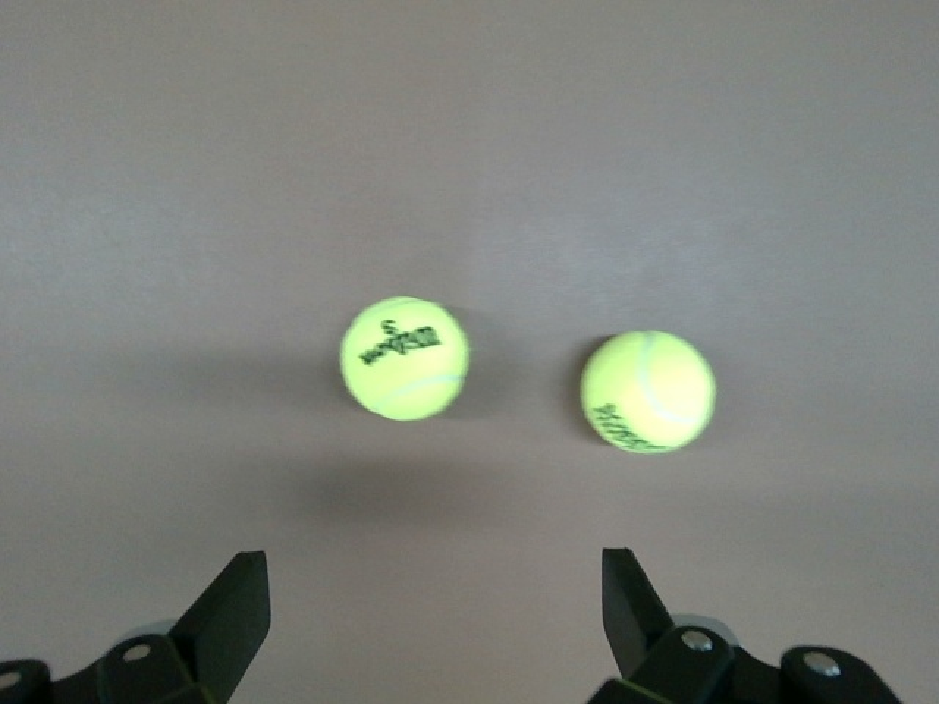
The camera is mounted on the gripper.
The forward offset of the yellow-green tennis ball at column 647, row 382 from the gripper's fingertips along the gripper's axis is 12.6 cm.
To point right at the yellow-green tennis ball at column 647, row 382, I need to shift 10.0 cm to the right and 3.1 cm up.
